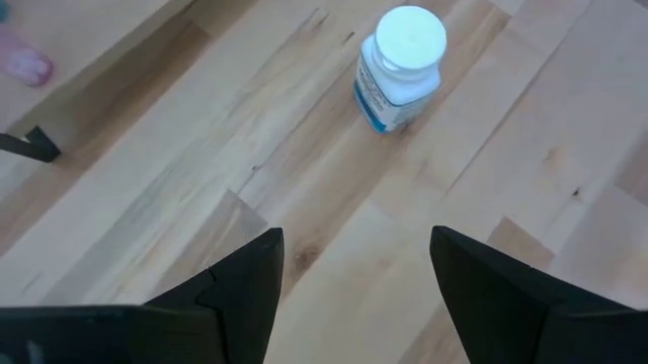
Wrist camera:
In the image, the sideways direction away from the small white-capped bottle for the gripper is left.
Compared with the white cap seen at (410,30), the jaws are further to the left in the image.
